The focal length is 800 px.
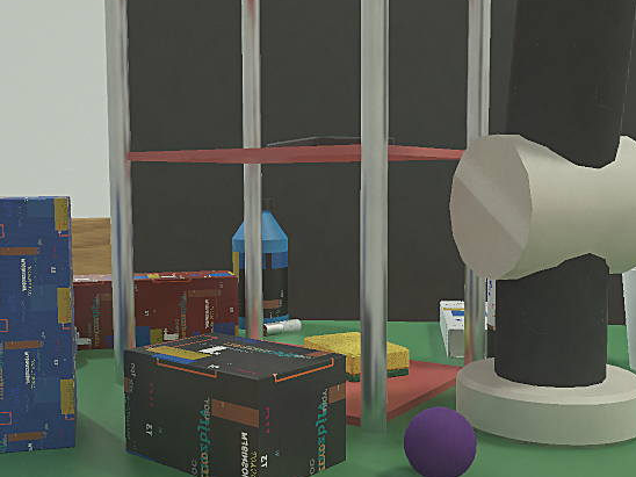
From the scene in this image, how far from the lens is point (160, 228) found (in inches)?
48.89

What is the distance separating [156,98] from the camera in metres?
1.228

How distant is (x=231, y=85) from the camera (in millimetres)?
1215

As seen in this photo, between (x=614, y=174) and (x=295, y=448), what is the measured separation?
0.918ft

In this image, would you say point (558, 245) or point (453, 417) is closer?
point (453, 417)

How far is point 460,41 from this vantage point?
1178 millimetres

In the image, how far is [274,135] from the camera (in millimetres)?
1214

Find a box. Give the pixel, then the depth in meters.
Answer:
(22, 323), 0.518 meters

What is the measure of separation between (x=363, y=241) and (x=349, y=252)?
2.157ft

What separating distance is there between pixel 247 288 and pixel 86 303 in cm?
17.1

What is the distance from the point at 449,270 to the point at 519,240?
2.220 feet

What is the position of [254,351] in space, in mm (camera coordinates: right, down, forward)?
(-41, 72, 514)

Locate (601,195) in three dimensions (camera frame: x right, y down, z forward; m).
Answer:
(0.188, -0.028, 0.538)

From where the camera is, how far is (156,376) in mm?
498

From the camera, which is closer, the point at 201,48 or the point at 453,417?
the point at 453,417

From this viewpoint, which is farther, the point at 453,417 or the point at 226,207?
the point at 226,207

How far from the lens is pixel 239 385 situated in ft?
1.481

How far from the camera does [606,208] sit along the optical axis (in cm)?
53.8

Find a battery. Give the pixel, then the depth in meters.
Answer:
[281, 327], 0.924 meters
